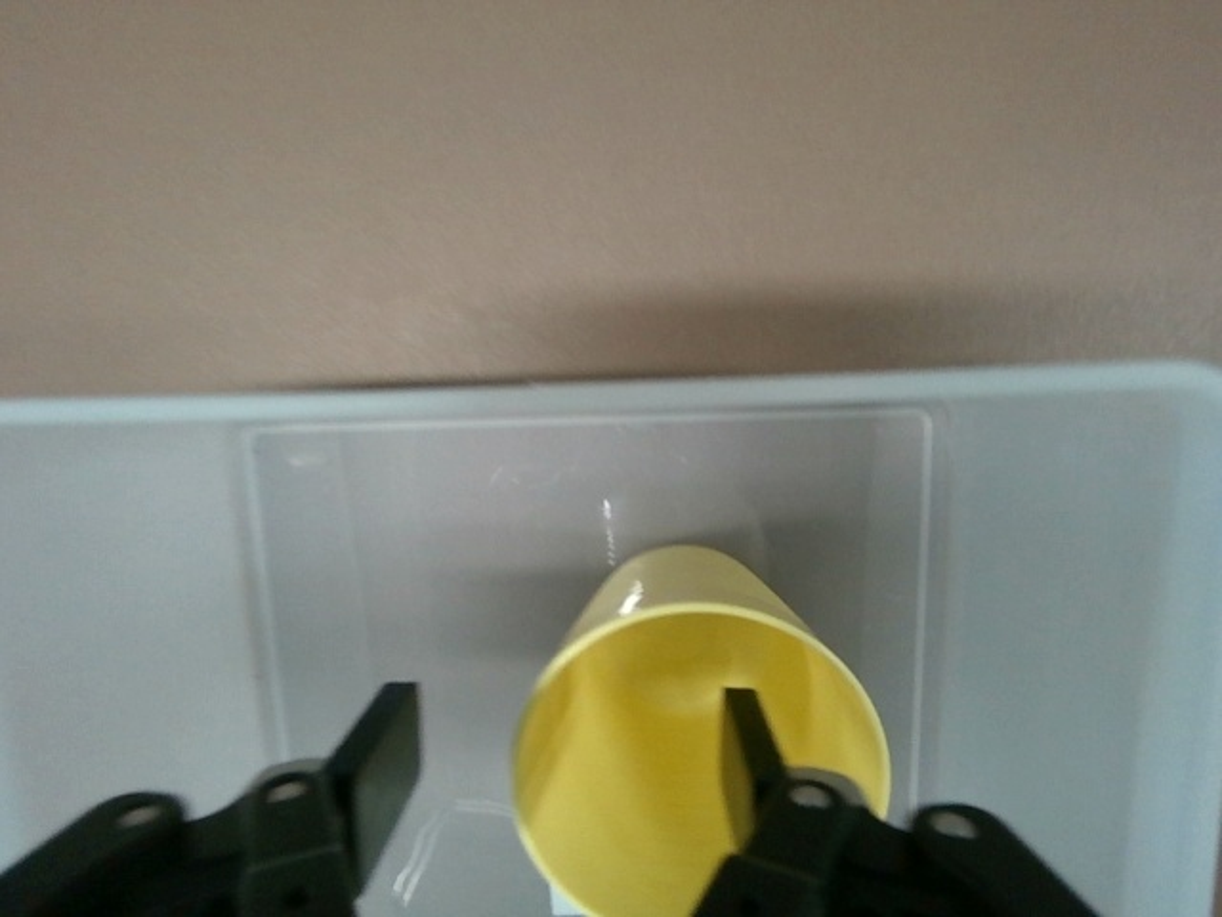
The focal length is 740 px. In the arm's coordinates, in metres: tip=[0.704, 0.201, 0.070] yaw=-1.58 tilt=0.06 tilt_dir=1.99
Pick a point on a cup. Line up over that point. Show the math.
Cup: pixel (621, 812)
Spot straight below the gripper: (585, 685)
Gap right in the image ≈ 0.009 m
Gap up in the image ≈ -0.027 m
Image right, in the arm's axes = (cos(yaw), sin(yaw)) = (cos(-1.58), sin(-1.58)) = (-0.009, -1.000)
Image up, in the arm's axes = (-sin(yaw), cos(yaw)) = (1.000, -0.009)
Move = gap right · image right + gap up · image up = 0.009 · (-0.009, -1.000) + (-0.027) · (1.000, -0.009) = (-0.027, -0.009) m
New position = tip + move = (0.704, 0.201) + (-0.027, -0.009) = (0.677, 0.192) m
Length of the move = √((-0.027)² + (-0.009)²) = 0.028 m
Lined up before moving (within 0.02 m)? 0.028 ≥ 0.02, so no
